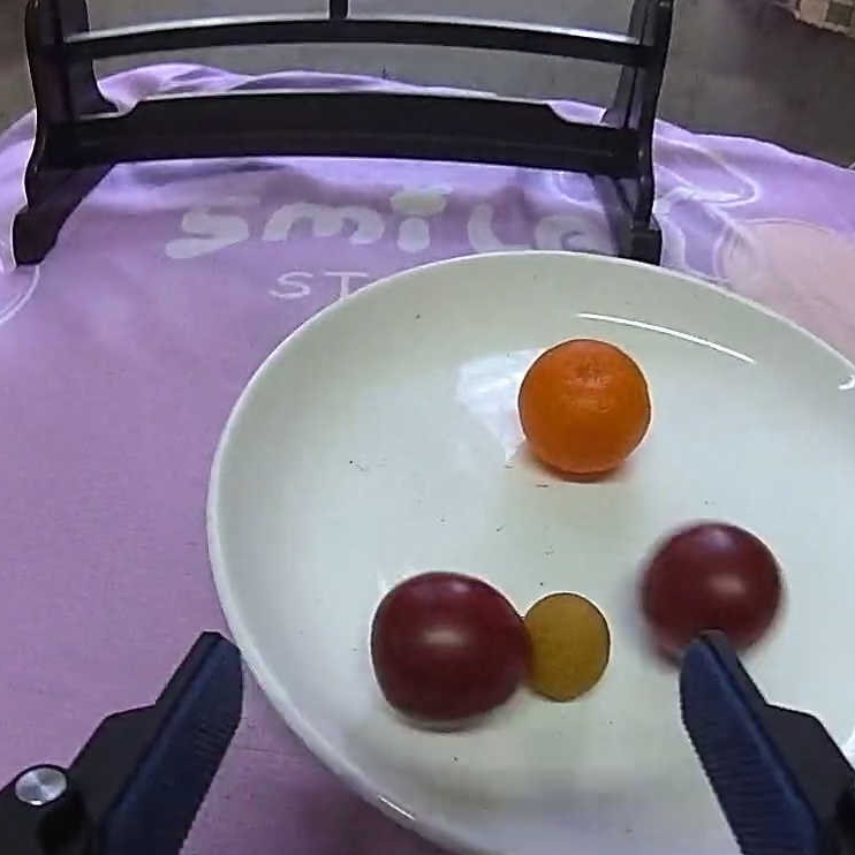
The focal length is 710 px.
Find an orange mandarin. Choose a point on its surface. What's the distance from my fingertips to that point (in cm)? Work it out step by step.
Where the fingertips would meet: pixel (458, 648), depth ≈ 13.1 cm
Orange mandarin: pixel (583, 407), depth ≈ 22.9 cm
Ahead = object depth − fingertip depth = 22.9 − 13.1 = 9.8 cm
Right of the fingertips ≈ 4.1 cm
Down from the fingertips ≈ -5.3 cm
Distance = √(ahead² + right² + down²) = √(9.8² + 4.1² + (-5.3)²) = 11.9 cm
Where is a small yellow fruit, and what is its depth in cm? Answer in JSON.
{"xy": [566, 644], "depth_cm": 18.1}
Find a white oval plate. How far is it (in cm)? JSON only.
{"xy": [825, 695], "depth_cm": 19.1}
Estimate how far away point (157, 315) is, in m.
0.292
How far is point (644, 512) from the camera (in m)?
0.238
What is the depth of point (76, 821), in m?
0.067
